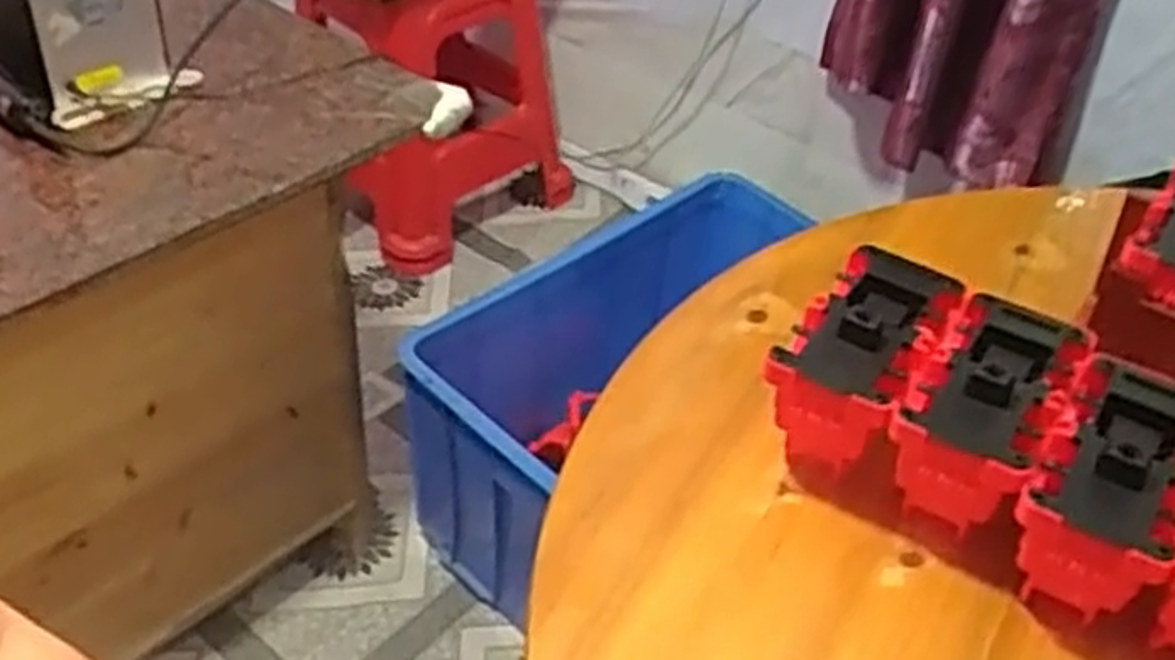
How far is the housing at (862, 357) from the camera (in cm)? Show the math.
Endpoints: (901, 257), (791, 455)
Real size ≈ 14.9 cm
Apparent size = √((901 - 791)² + (455 - 257)²) = 227 px
Focal length ≈ 1180 px
Depth = focal length · real size / apparent size = 1180 · 14.9 / 227 = 77.5 cm
